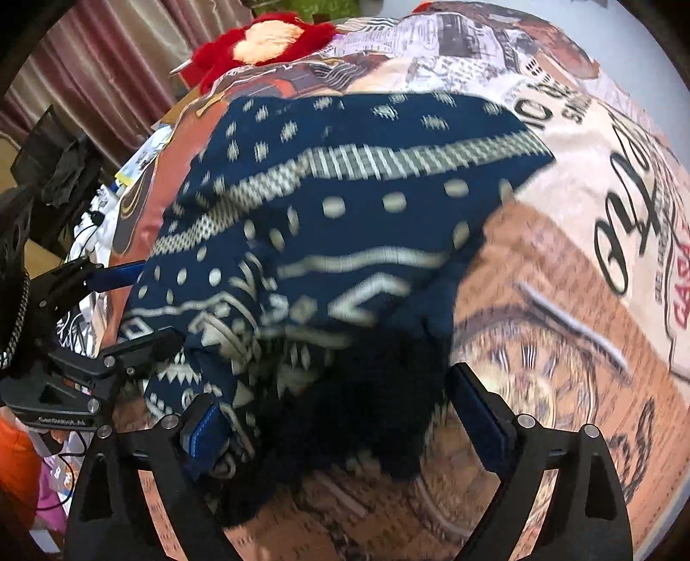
Q1. Between the point at (373, 110) and the point at (283, 213), what's the distance, in inches? Use a full sentence.
A1. Measured in 3D, the distance from the point at (373, 110) to the point at (283, 213) is 2.6 inches.

Q2. distance the point at (446, 122) and the point at (367, 179)
(in inches) Use a full sentence.
A2. The direct distance between the point at (446, 122) and the point at (367, 179) works out to 1.9 inches.

Q3. Which is closer: the point at (521, 376), the point at (446, 122)? Use a full sentence.
A3. Comparing how far the point at (521, 376) and the point at (446, 122) are from the camera, the nearer is the point at (446, 122).

Q4. Pick the farther one: the point at (457, 121) or the point at (243, 252). Use a full sentence.
A4. Looking at the point at (457, 121) and the point at (243, 252), the one further back is the point at (243, 252).

Q5. depth of the point at (283, 213)
(in inches) Use a full sentence.
A5. The point at (283, 213) lies at roughly 4.0 inches from the camera.

Q6. Distance between the point at (243, 252) and the point at (521, 376) please
(in inches) Use a full sentence.
A6. The point at (243, 252) and the point at (521, 376) are 6.4 inches apart.

Q7. Please report the distance between the lens and the point at (367, 179). (in inches) Use a full sentence.
A7. Along the camera's viewing axis, the point at (367, 179) is 3.6 inches out.

Q8. does the point at (373, 110) sit further than 2 inches away from the lens
Reply YES or NO.
A8. YES

